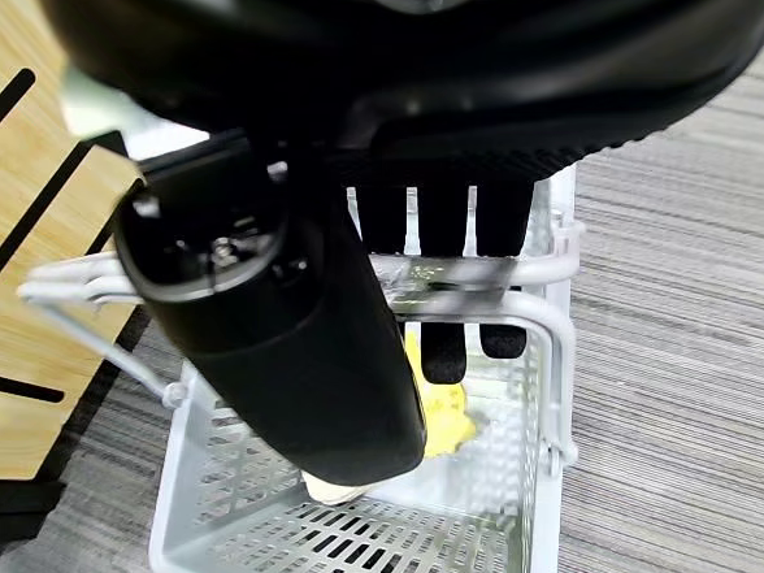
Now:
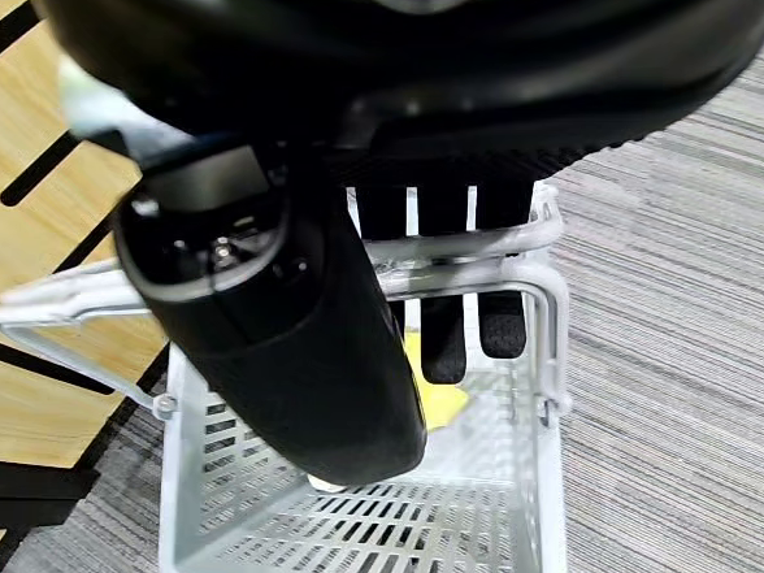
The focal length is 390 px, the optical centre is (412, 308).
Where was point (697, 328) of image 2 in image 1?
[628, 264]
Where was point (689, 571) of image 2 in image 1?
[638, 486]
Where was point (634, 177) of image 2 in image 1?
hidden
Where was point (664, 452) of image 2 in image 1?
[606, 382]
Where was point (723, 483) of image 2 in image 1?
[662, 403]
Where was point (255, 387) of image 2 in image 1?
on the gripper
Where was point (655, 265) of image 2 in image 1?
[586, 211]
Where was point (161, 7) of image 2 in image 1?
on the gripper
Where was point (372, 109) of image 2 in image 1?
on the gripper
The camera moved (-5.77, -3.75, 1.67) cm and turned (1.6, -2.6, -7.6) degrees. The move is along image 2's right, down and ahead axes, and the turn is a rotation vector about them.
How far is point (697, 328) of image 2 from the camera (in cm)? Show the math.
Same point in image 1: (628, 264)
Lens distortion: small
Without the rotation = (628, 264) rotated by (-1.6, 2.6, 7.6) degrees = (655, 305)
Parallax in x = 655 - 697 = -42 px
Pixels from centre = 655 - 412 = 243 px
Depth = (focal length * move right - pixels from centre * move ahead) / parallax = (390 * (-5.77) - 243 * 1.67) / (-42) = (-2250.3 - 405.81) / (-42) = -2656.11 / (-42) = 63.2 cm
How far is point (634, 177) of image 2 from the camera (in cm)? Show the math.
Same point in image 1: hidden, so can't triangulate
Depth by eye: about 80.1 cm
